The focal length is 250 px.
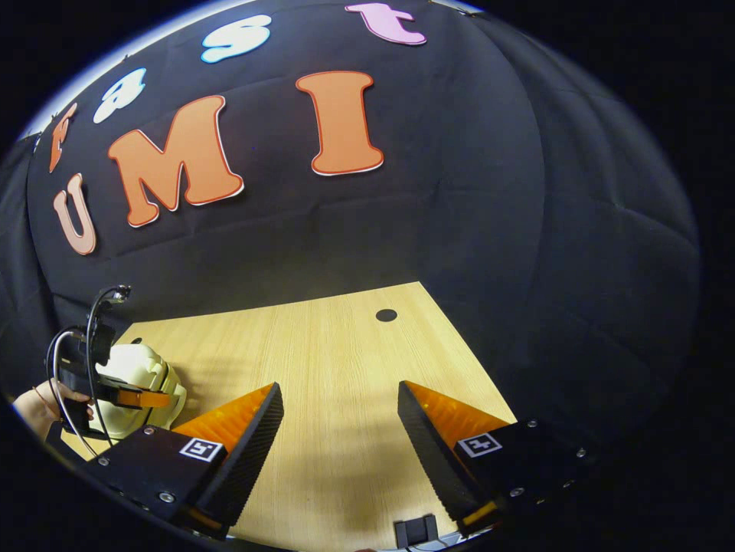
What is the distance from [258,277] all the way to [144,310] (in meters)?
0.472

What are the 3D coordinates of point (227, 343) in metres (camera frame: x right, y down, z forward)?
(-0.352, 0.198, 0.538)

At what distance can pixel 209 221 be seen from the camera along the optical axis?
490 millimetres

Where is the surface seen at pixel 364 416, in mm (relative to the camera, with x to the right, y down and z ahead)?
(4, 263, 350)

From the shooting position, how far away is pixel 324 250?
614mm

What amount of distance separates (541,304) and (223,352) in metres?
0.859

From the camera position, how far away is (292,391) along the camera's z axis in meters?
0.406

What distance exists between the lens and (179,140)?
1.148 feet

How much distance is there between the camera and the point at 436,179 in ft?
1.853

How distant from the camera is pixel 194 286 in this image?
581 millimetres

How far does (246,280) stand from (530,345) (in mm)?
866

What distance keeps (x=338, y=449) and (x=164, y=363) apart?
343 mm

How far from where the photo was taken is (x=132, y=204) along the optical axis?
15.18 inches

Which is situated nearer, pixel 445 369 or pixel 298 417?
pixel 298 417

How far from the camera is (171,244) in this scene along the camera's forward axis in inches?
19.34

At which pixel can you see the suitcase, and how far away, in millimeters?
(147, 368), 260 millimeters

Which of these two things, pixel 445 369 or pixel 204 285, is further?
pixel 204 285

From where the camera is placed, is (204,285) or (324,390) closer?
(324,390)
